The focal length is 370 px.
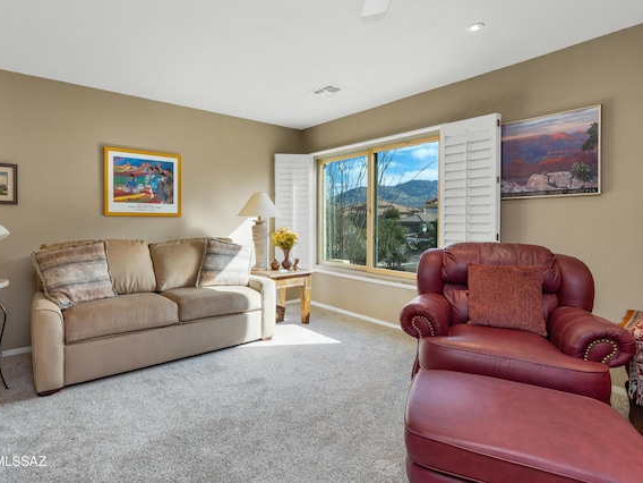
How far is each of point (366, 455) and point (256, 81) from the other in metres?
3.11

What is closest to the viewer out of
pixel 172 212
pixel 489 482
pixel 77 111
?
pixel 489 482

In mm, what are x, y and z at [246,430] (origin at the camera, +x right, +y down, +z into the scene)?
(-422, 1051, 2047)

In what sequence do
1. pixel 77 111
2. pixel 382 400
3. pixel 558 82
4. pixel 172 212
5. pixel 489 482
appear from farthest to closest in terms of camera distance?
1. pixel 172 212
2. pixel 77 111
3. pixel 558 82
4. pixel 382 400
5. pixel 489 482

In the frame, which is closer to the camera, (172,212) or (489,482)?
(489,482)

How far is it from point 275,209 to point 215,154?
1020mm

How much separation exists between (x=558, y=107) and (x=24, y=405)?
4.26 m

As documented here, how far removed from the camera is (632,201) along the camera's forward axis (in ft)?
8.36

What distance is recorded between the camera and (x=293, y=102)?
13.3 feet

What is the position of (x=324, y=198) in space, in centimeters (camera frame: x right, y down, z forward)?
(3, -58, 509)

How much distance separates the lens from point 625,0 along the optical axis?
7.26 ft

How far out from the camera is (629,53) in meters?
2.54

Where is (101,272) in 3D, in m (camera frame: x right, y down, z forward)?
(-1.82, 0.26, 2.99)

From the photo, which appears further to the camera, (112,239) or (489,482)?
(112,239)

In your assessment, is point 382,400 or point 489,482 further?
point 382,400

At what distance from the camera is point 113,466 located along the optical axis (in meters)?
1.72

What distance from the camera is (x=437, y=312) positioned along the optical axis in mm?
2202

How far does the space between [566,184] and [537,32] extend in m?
1.10

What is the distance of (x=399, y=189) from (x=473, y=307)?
2053 millimetres

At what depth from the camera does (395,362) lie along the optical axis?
3.08m

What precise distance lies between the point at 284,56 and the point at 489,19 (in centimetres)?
146

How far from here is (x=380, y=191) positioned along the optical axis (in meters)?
4.38

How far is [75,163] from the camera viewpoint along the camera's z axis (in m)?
3.47
